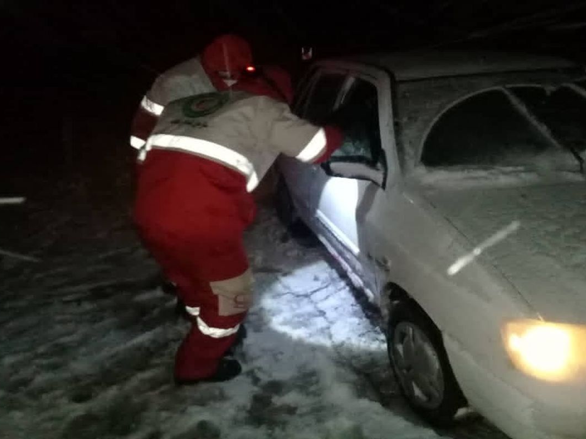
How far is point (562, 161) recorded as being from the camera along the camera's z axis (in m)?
3.14

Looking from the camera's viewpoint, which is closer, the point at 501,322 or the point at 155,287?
the point at 501,322

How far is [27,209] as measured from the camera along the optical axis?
674cm

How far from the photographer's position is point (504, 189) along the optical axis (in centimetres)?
299

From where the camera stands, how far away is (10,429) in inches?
124

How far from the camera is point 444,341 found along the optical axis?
8.48 feet

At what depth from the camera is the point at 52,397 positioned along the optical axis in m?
3.37

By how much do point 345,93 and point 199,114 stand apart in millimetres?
1269

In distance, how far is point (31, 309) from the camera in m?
4.37

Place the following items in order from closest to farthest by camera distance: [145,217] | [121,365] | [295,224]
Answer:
1. [145,217]
2. [121,365]
3. [295,224]

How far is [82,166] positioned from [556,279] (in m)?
7.43

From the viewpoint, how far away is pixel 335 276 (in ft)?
14.8

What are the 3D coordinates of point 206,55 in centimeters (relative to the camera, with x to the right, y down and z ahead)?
(-43, -82, 324)

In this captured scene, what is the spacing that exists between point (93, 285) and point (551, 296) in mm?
3390

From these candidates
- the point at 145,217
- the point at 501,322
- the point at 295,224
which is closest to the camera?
the point at 501,322

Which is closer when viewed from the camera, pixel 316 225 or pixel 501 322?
pixel 501 322

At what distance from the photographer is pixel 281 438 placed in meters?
2.95

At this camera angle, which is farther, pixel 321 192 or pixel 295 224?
pixel 295 224

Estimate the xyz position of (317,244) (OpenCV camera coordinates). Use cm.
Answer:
(19, 20, 508)

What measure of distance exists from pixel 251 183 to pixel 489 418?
146cm

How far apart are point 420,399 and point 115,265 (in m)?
2.93

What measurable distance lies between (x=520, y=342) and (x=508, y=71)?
6.04 feet

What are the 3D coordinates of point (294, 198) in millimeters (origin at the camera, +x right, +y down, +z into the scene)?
(13, -156, 4918)
